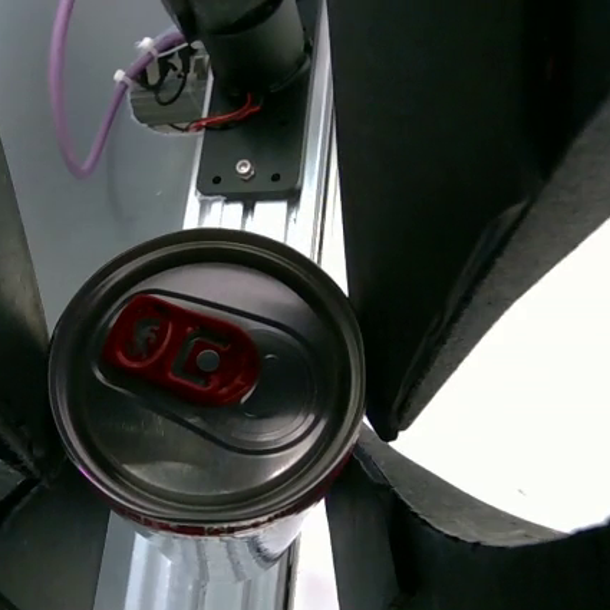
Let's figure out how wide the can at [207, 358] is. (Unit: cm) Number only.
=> 5.3
